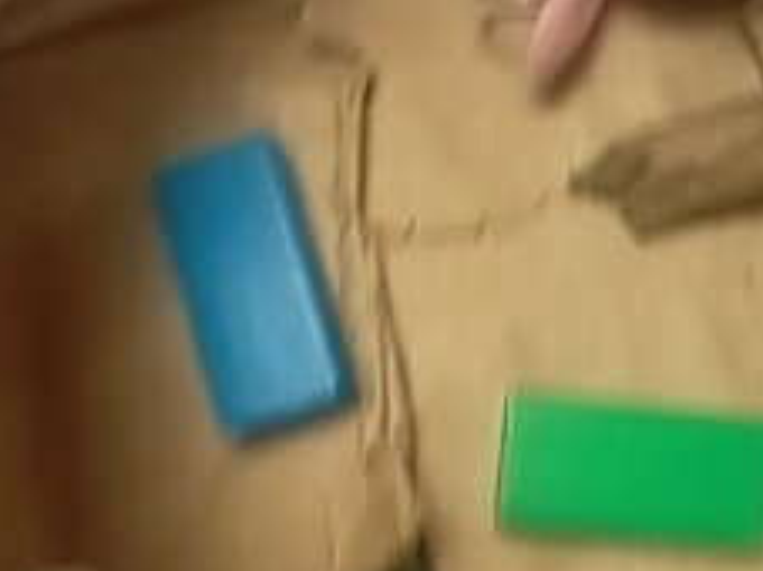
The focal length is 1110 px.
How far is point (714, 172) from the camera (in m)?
0.25
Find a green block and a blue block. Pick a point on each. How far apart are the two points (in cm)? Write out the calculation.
Green block: pixel (596, 471), depth: about 24.5 cm
Blue block: pixel (230, 203), depth: about 24.4 cm
Offset across the image: about 10.0 cm
Depth offset = 24.5 - 24.4 = 0.1 cm
Straight-line distance = sqrt(offset across the image^2 + depth offset^2) = sqrt(10.0^2 + 0.1^2) = 10.0 cm
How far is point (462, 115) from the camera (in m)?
0.26
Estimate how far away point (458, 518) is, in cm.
25.5
